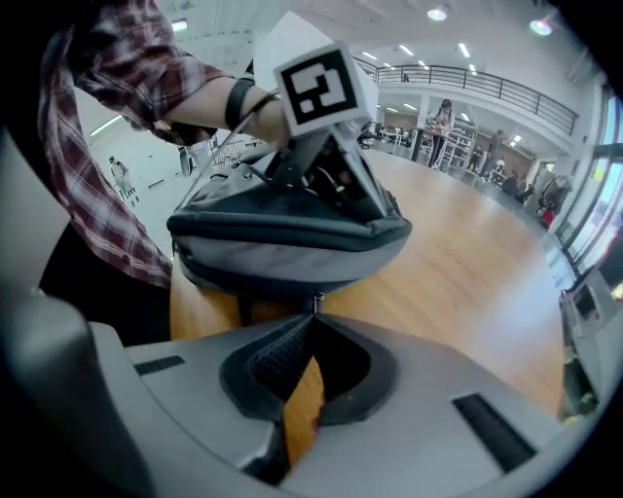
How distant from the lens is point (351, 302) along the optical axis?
0.491 ft

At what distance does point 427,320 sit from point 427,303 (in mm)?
21

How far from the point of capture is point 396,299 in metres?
0.147

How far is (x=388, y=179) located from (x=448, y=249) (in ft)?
1.047

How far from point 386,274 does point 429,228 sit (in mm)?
165

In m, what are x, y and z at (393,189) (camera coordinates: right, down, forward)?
(0.222, -0.153, 0.371)

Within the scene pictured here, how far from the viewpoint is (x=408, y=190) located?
1.216 ft

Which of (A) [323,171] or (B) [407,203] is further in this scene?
(B) [407,203]

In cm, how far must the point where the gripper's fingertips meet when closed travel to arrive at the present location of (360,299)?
7.3

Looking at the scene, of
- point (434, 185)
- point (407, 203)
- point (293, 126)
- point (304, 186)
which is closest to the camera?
point (293, 126)

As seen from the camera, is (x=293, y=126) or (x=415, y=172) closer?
(x=293, y=126)

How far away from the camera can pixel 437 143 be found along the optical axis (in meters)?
1.880

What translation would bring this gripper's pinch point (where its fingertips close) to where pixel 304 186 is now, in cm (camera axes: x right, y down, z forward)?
(-0.6, -12.1, 6.0)

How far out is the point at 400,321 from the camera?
0.420 ft

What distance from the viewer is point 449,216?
10.77 inches

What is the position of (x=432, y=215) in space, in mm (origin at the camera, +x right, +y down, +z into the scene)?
(264, -63, 275)

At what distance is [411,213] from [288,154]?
276mm

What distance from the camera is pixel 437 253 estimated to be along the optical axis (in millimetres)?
194

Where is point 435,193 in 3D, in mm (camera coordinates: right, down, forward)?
(375, -156, 368)

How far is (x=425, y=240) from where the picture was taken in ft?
0.709

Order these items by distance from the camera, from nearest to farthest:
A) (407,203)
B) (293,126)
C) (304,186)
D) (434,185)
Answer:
(293,126) < (304,186) < (407,203) < (434,185)

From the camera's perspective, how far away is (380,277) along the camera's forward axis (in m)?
0.169

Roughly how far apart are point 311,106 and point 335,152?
47mm

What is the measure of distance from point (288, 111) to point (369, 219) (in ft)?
0.473

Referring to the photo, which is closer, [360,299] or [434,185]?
[360,299]
